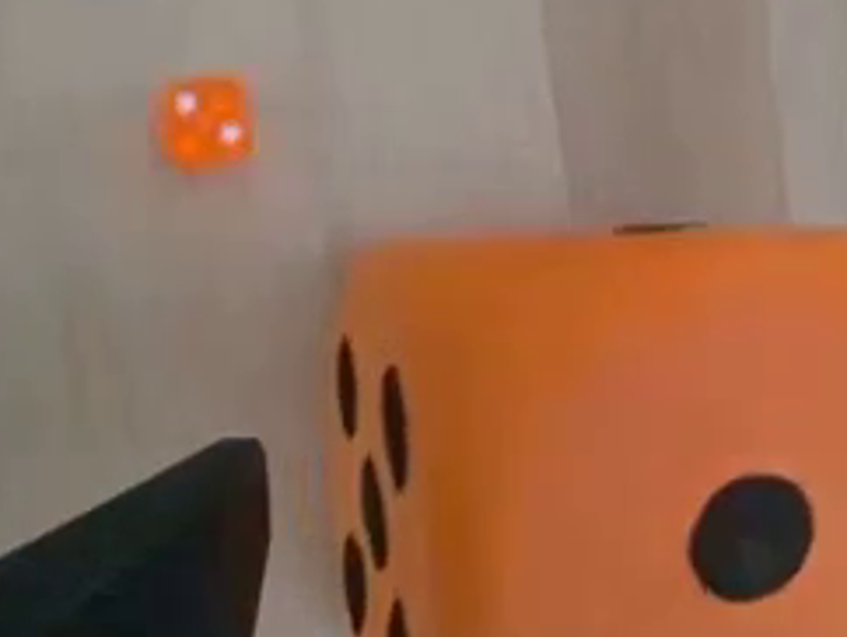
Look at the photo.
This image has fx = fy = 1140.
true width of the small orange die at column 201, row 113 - 1.6 cm
